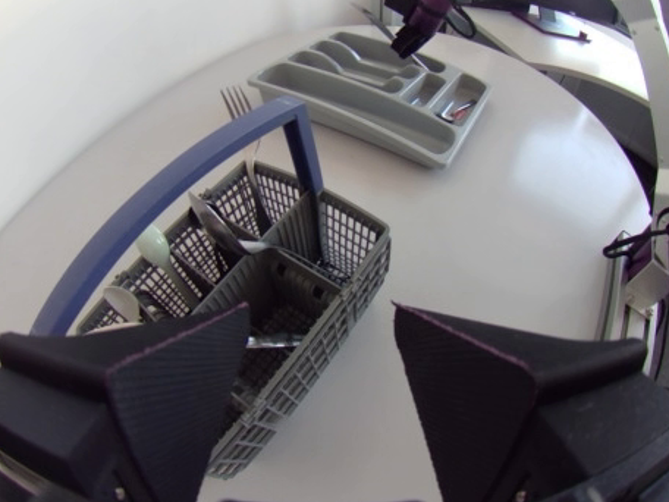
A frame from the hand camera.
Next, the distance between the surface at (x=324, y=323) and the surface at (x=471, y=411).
roughly 15.7 cm
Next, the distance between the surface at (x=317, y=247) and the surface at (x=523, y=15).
roughly 135.1 cm
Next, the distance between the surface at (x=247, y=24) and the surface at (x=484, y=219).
roughly 75.1 cm
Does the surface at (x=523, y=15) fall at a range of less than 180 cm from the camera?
yes
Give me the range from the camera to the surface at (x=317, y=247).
roughly 31.5 cm
